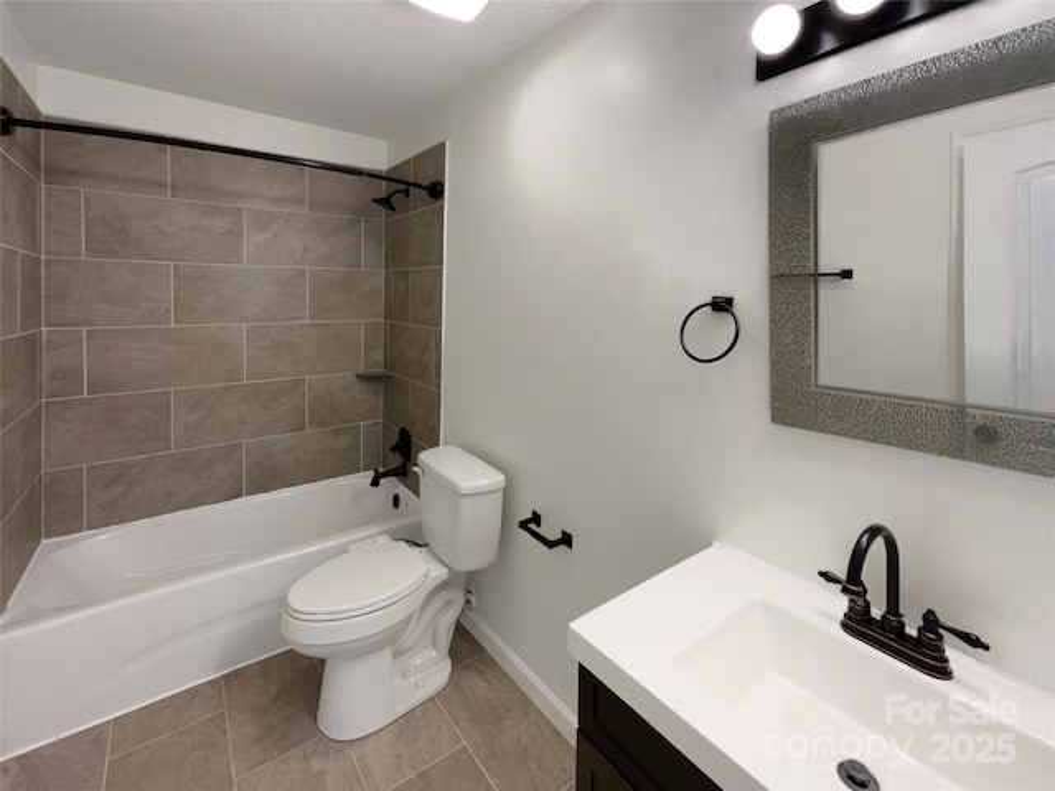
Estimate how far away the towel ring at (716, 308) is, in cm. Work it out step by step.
Opposite edges: (713, 296), (713, 364)
Real span ≈ 16.2 cm
Apparent span = 364 - 296 = 68 px
Focal length ≈ 500 px
Depth = focal length · real span / apparent span = 500 · 16.2 / 68 = 119.1 cm
